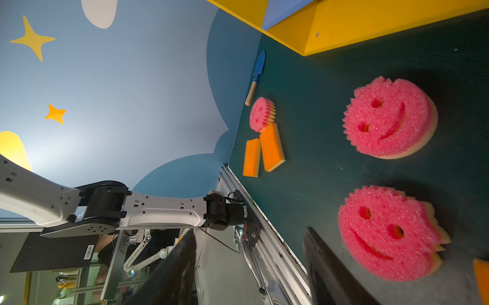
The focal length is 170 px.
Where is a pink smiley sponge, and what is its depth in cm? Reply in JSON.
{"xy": [262, 116], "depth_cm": 52.3}
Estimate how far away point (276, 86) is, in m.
0.549
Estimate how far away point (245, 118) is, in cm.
71.5
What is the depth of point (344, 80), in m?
0.336
